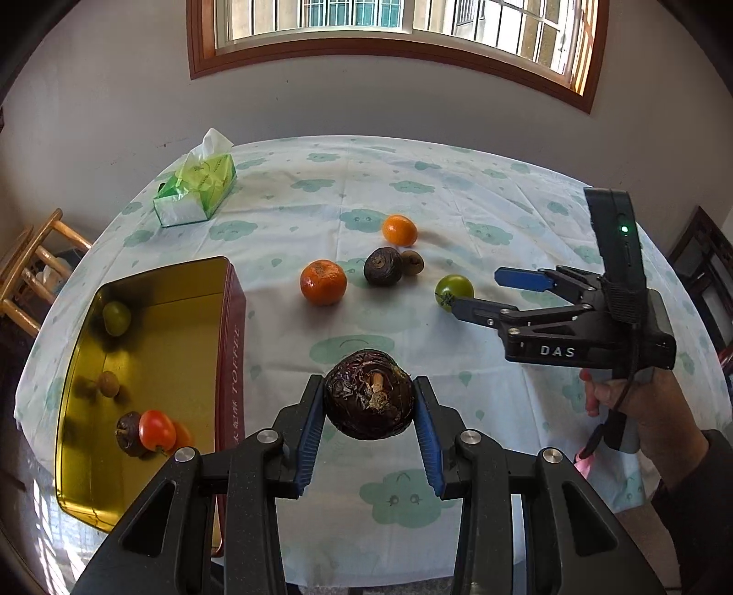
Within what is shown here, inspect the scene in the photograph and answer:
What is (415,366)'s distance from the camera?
22.5 cm

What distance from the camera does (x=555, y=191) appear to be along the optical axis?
49.4cm

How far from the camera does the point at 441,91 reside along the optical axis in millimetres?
719

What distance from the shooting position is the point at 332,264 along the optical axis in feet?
0.829

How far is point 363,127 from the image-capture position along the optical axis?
32.79 inches

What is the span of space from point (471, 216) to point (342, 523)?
39.5cm

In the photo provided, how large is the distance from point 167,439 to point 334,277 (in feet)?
0.637

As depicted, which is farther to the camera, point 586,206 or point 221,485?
point 586,206

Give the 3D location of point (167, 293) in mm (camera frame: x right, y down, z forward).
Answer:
(-208, -18, 239)

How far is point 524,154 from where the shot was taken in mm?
865

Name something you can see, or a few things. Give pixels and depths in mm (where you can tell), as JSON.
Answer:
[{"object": "dark wrinkled fruit", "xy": [369, 394], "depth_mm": 101}, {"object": "small brown fruit", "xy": [412, 262], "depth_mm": 275}, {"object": "red tomato", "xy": [157, 430], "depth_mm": 150}, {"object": "red toffee tin", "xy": [232, 348], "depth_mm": 193}, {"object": "green fruit", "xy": [116, 318]}, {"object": "wooden chair", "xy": [29, 247]}]

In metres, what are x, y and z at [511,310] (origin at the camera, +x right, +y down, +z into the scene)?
(0.097, 0.000, 0.174)

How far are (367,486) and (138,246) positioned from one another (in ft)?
1.427

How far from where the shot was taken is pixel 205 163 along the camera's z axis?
34.3cm

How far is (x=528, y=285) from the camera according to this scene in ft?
0.776

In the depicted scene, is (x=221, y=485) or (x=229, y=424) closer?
(x=221, y=485)

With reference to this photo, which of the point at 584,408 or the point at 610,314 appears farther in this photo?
the point at 584,408

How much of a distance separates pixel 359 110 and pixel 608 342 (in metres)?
0.979
